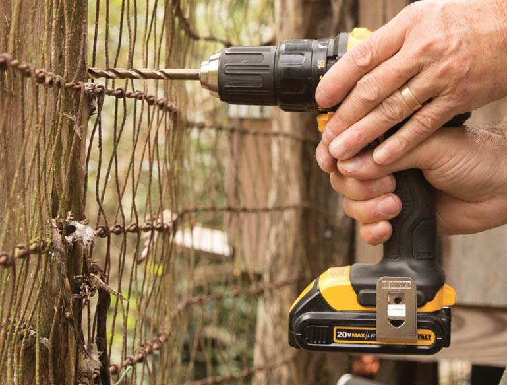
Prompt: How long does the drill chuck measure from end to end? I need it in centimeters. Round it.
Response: The real-world length of the drill chuck comes to approximately 9 cm.

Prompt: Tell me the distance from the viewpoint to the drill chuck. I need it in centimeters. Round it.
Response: Looking through the camera, the drill chuck is about 54 cm away.

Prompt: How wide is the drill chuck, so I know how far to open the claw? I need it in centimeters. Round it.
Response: The drill chuck has a width of 4 cm.

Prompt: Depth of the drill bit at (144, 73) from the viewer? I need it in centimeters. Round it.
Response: The z-distance from the camera to the drill bit at (144, 73) is 53 cm.

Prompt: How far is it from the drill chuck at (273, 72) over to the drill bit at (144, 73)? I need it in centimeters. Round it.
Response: Taking depth into account, the drill chuck at (273, 72) and the drill bit at (144, 73) are 8 cm apart.

